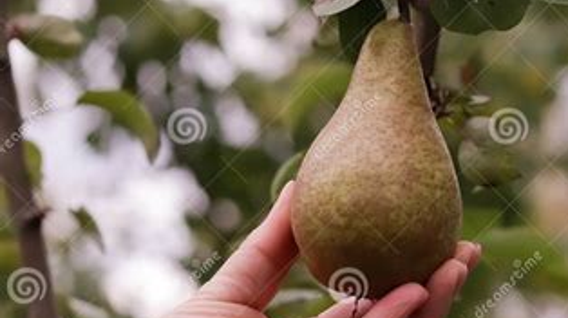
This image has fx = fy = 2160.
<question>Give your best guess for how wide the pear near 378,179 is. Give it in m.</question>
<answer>About 0.060 m across.</answer>
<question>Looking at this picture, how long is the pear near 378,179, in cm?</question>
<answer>Around 10.4 cm long.</answer>
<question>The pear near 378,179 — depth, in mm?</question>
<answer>The pear near 378,179 sits about 801 mm away.</answer>
